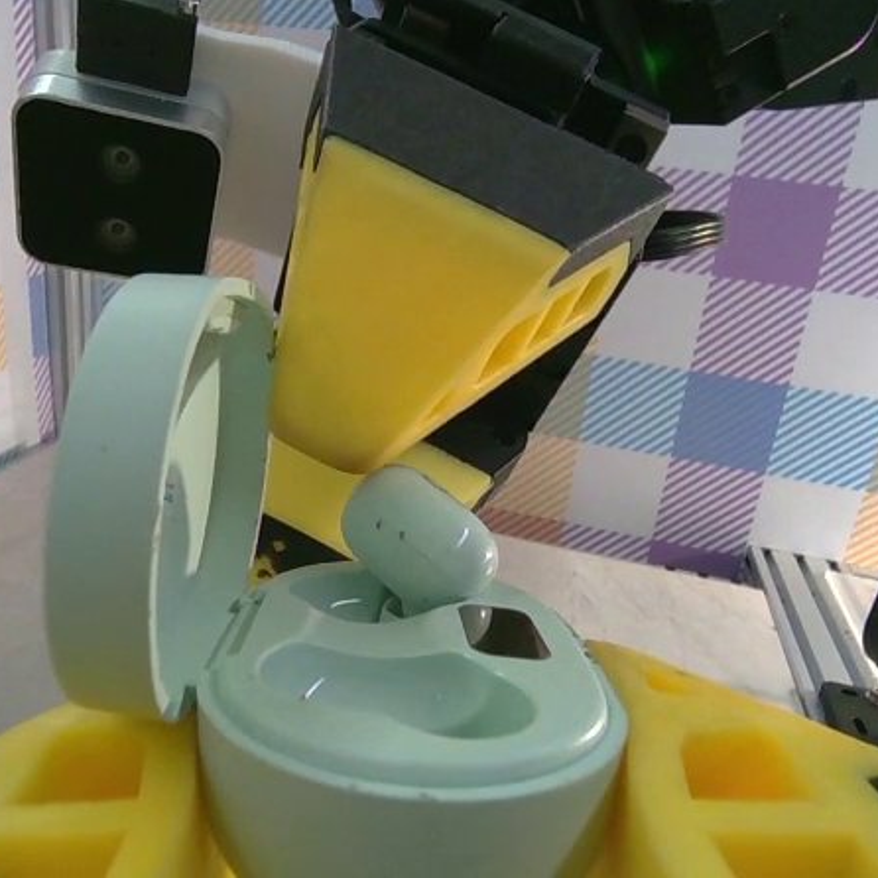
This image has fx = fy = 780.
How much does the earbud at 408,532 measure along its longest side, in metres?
About 0.018 m
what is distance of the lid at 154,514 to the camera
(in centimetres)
About 5.4 cm
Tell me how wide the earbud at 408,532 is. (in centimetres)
About 1.3 cm
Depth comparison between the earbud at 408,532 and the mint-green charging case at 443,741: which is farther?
The earbud
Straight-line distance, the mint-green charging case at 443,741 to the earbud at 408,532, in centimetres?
About 3.1 cm
